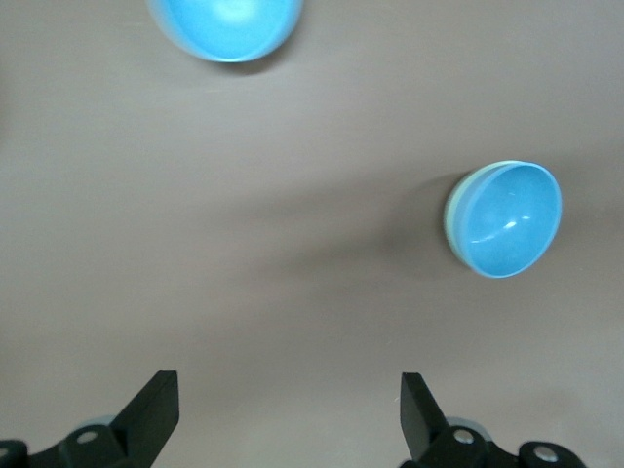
- How far apart, point to point, are the green bowl located at column 454, row 217 and the spot at column 558, row 69?
a. 37.9 cm b. 21.5 cm c. 66.9 cm
- b
- what is distance between the spot at column 108, row 401 and the spot at column 487, row 185
a. 58.4 cm b. 33.8 cm
- a
- Please estimate how far the spot at column 292, row 50 lies from the spot at column 15, row 379.
a. 56.1 cm b. 115.0 cm
- a
- Depth comparison between the spot at column 108, row 401 and the green bowl located at column 454, row 217: which is farther?
a. the spot at column 108, row 401 b. the green bowl located at column 454, row 217
- a
- Give the depth of the spot at column 487, row 185 relative to the camera.
a. 45.3 cm b. 6.1 cm c. 11.9 cm d. 23.2 cm
- a
- I need to know: is the spot at column 292, row 50 nearer the camera than the spot at column 15, row 379 is?
a. No b. Yes
- b
- Could you figure out which of the spot at column 316, row 433 and the spot at column 232, row 90 is farther away?
a. the spot at column 316, row 433 b. the spot at column 232, row 90
- a
- Find the depth of the spot at column 558, row 69.
a. 9.2 cm b. 96.1 cm c. 20.1 cm d. 43.9 cm
- d
